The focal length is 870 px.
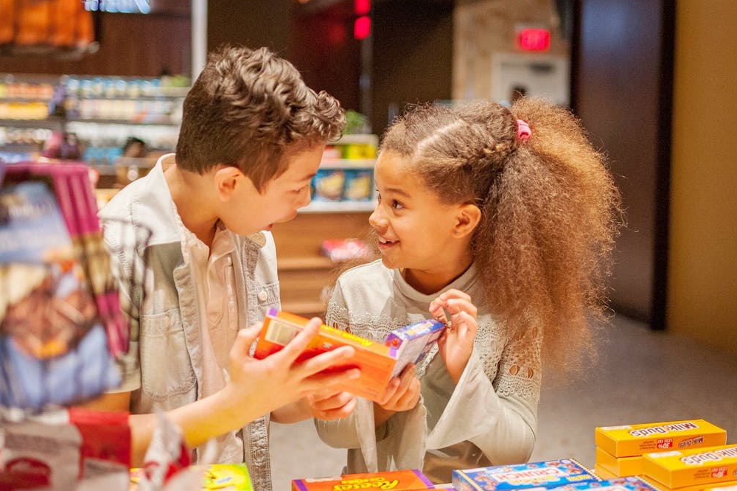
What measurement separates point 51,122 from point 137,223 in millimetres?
7739

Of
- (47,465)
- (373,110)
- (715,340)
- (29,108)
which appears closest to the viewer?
(47,465)

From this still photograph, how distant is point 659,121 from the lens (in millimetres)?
6343

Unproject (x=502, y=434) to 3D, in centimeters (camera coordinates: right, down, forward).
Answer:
(26, 36, 168)

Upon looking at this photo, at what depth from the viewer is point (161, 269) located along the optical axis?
1660 millimetres

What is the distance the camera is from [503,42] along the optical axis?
532 inches

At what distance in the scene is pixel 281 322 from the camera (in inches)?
50.1

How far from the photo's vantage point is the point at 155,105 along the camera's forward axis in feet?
29.3

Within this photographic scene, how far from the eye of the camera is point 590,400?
15.8 ft

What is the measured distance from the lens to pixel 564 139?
1995 mm

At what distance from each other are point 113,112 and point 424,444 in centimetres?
786

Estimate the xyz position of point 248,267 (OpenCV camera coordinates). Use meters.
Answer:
(-0.26, 0.05, 1.88)

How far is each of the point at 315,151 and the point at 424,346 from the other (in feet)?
1.39

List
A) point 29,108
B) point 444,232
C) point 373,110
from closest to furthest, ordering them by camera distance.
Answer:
point 444,232 → point 29,108 → point 373,110

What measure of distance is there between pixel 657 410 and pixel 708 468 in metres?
3.37

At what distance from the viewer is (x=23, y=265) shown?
84 centimetres

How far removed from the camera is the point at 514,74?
13.8 metres

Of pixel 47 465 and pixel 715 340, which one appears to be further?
pixel 715 340

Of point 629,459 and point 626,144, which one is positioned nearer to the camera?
point 629,459

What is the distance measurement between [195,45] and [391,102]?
18.7 ft

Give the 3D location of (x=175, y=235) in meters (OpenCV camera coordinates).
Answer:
(-0.37, -0.02, 1.66)

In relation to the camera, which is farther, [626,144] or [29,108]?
[29,108]

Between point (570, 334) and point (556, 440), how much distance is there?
2.41 meters
